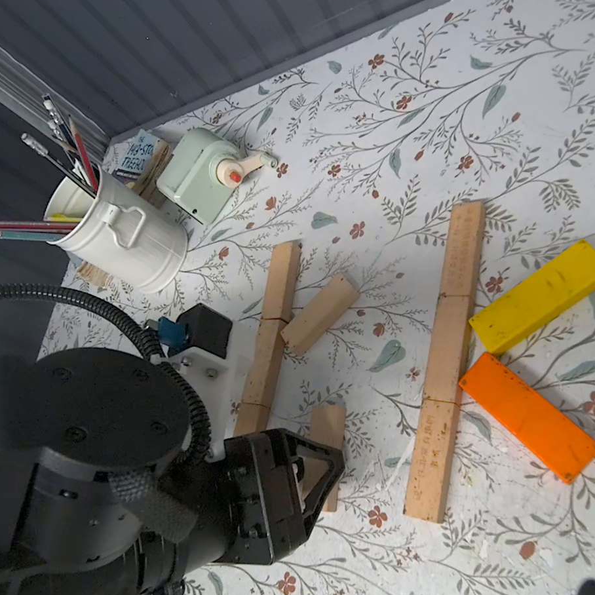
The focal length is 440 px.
Which way along the image's horizontal axis does the yellow block at pixel (x=540, y=296) need to go to meet the slanted tan block at pixel (x=319, y=314)? Reply with left or right.
=> left
what move in the camera's directions, left/right, up/down and forward/back, gets the slanted tan block at pixel (x=319, y=314) to where the orange block at pixel (x=531, y=417) is? [inches] Count left and up and forward as positive.
=> [-5.6, -2.8, -4.3]
In this photo, which way must the orange block at pixel (x=531, y=417) travel vertically to reach the yellow block at pixel (x=540, y=296): up or down?
=> up
With the gripper fingers opening to 2 in, is the orange block at pixel (x=531, y=417) too wide to fit between them? Return a boolean.
=> False
